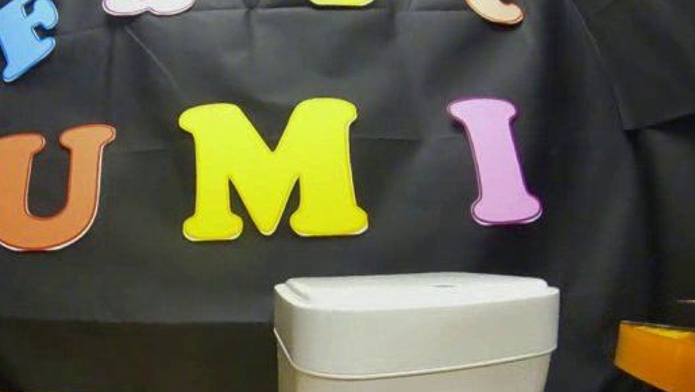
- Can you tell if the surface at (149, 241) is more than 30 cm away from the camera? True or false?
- True.
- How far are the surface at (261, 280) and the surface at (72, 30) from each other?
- About 75.8 cm.
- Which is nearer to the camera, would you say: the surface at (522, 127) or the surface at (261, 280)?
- The surface at (261, 280).
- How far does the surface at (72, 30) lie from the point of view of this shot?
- About 77.3 cm.
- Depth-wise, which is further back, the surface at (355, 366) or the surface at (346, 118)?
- The surface at (346, 118).
